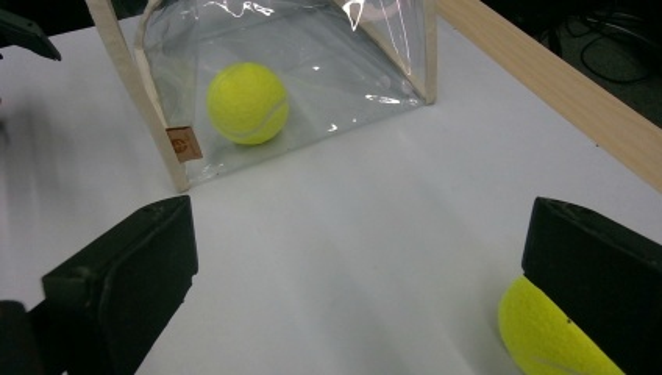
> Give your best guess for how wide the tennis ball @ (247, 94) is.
6.2 cm
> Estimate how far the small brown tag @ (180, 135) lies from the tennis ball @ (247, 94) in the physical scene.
5.7 cm
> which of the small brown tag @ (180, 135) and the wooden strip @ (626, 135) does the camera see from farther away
the wooden strip
